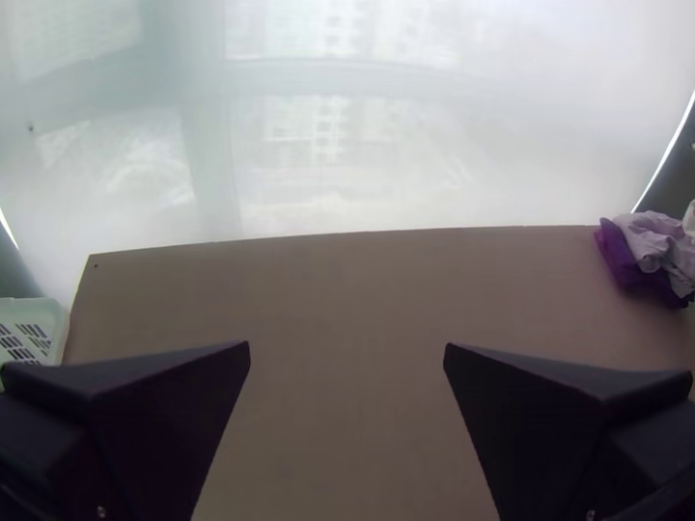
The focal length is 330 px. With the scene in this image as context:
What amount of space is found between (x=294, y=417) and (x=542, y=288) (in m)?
0.41

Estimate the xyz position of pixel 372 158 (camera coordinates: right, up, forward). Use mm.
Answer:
(50, 206, 652)

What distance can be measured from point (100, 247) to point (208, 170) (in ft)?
1.11

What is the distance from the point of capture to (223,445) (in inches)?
11.04

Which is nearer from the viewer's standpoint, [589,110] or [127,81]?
[127,81]

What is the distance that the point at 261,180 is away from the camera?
0.63 metres

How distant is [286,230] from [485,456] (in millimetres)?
690

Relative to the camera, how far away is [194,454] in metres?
0.07

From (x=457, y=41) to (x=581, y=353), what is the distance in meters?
0.58

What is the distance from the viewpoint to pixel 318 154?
2.043 ft

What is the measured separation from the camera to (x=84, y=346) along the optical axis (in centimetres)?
31.8

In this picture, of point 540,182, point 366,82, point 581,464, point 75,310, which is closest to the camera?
point 581,464

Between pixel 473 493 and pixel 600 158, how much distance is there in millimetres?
935

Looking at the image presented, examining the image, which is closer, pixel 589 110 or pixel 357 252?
pixel 357 252

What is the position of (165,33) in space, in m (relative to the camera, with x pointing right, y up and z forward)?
(-0.281, 0.355, 0.369)

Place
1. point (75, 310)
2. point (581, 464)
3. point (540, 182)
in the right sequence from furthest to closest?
point (540, 182) → point (75, 310) → point (581, 464)

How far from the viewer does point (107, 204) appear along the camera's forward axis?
553 millimetres

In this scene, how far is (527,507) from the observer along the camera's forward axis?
0.174ft

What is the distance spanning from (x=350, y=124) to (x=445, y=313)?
0.39 meters

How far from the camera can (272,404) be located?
1.041 ft

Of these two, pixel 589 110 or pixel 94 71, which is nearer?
pixel 94 71

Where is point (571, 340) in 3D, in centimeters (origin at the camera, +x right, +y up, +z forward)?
(33.4, -11.7, 40.4)

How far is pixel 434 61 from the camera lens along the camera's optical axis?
1.740 ft
